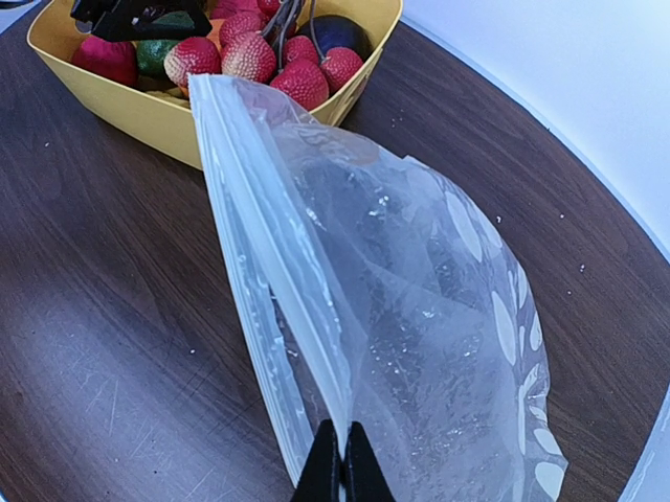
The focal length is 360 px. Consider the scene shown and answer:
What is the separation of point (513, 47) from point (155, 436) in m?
0.53

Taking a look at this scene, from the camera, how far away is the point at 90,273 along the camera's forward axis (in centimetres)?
25.4

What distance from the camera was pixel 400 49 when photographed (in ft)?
1.20

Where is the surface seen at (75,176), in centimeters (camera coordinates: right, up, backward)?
(-25.9, 7.1, -27.7)

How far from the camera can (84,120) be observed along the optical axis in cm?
29.5

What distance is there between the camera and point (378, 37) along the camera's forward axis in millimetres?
267

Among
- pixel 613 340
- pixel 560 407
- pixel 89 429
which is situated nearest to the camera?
pixel 89 429

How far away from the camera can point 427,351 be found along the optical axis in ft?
0.84

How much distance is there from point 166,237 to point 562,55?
446mm

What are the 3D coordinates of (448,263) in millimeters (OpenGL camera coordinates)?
(89, -12, -284)

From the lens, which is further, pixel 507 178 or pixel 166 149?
pixel 507 178

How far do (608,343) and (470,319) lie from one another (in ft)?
0.59

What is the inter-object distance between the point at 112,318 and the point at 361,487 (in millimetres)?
266

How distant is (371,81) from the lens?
0.34 meters

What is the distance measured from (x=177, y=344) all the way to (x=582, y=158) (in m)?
0.48

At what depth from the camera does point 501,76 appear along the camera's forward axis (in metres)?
0.38

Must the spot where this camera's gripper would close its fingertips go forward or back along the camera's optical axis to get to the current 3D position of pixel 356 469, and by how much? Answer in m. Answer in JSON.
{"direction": "back", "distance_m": 0.025}

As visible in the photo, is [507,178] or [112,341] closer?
[112,341]

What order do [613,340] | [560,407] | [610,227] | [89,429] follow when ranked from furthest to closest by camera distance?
[610,227] → [613,340] → [560,407] → [89,429]

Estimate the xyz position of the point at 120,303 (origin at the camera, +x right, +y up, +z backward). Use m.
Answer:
(-0.179, -0.045, -0.250)

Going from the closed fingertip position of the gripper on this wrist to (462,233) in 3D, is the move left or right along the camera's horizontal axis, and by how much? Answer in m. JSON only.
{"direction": "right", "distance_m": 0.105}

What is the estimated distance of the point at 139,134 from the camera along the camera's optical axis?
25.7 centimetres

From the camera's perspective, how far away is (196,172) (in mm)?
291

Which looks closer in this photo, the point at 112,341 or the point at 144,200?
the point at 112,341

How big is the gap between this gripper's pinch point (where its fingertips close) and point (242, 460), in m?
0.19

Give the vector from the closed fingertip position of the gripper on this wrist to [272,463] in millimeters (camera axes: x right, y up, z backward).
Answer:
(-52, -107, -138)

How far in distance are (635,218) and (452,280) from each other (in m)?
0.30
